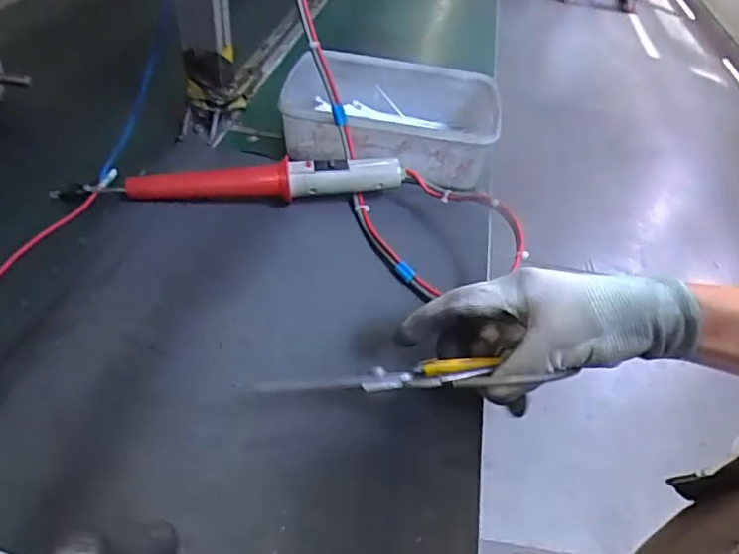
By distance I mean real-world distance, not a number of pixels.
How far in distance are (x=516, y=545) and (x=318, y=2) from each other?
3.584ft

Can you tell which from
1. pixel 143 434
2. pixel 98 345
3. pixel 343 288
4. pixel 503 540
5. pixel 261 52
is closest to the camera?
pixel 143 434

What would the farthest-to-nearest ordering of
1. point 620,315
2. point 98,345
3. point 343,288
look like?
1. point 343,288
2. point 98,345
3. point 620,315

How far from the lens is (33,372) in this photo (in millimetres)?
384

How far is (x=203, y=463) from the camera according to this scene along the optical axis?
13.81 inches

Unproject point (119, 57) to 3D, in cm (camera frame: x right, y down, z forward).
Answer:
(-26.8, -23.6, 61.0)

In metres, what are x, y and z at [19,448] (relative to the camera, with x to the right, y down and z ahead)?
(-0.212, 0.104, 0.344)

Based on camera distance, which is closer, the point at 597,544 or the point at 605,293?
the point at 605,293

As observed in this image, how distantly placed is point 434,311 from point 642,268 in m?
1.507

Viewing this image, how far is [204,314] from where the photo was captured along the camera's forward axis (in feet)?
1.428

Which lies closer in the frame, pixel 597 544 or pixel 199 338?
pixel 199 338

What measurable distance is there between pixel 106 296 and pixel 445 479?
28.6 centimetres

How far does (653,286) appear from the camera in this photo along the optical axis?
0.334 m

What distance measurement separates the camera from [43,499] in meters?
0.319

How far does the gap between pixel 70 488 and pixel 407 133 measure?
1.307 feet

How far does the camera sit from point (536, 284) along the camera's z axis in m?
0.343

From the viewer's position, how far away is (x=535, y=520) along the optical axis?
3.508 feet

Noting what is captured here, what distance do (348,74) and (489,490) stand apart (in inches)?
31.48

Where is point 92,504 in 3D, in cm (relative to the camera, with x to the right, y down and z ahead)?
(-15.6, 12.8, 32.0)

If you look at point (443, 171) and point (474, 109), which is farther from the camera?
point (474, 109)

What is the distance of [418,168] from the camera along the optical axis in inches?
22.50

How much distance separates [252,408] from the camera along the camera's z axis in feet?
1.245

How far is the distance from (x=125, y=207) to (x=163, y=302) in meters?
0.133
